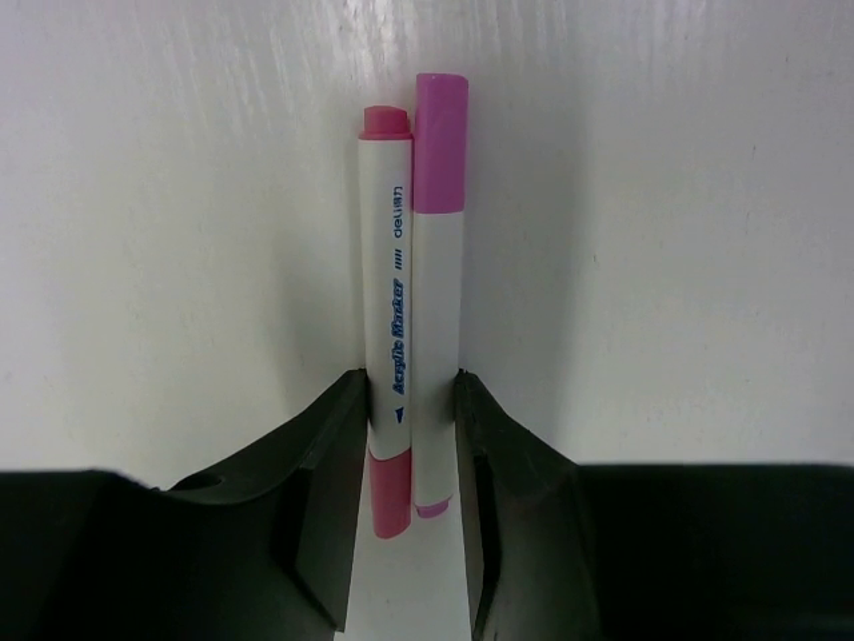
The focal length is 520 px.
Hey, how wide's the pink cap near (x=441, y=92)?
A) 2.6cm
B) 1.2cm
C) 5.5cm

B

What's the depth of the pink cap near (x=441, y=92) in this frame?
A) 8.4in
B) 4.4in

B

